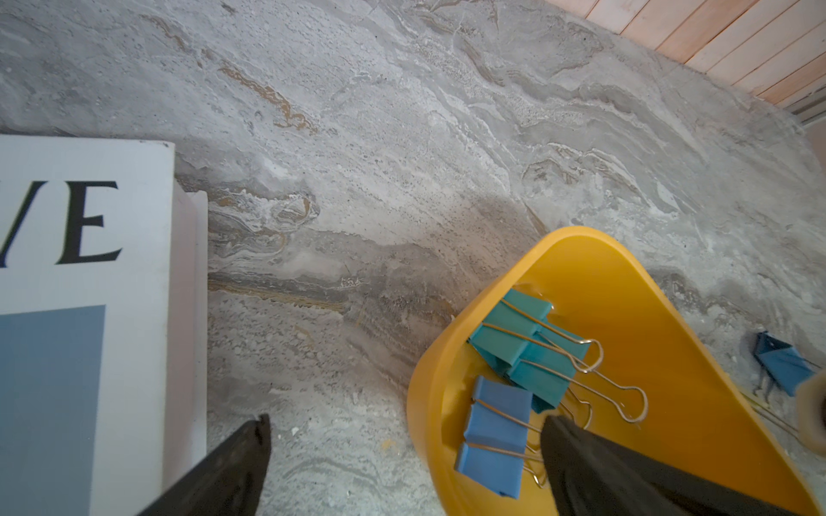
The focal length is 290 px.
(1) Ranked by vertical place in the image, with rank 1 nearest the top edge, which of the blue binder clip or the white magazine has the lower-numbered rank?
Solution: the white magazine
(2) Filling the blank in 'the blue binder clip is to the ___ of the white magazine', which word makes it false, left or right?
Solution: left
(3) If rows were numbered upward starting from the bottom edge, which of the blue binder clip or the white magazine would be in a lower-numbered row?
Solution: the blue binder clip
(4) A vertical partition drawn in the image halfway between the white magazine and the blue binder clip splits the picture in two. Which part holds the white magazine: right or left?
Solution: left
